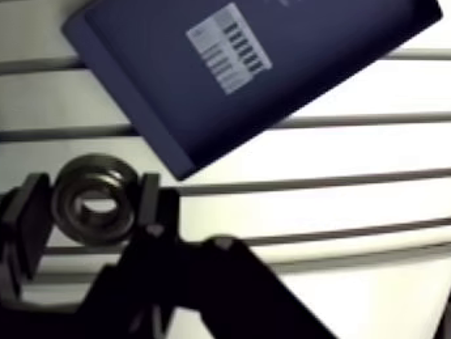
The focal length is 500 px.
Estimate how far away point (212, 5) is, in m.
0.304
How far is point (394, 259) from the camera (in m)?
0.398
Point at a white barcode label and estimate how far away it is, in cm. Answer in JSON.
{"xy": [224, 41], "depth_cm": 31.3}
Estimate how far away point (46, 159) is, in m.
0.349
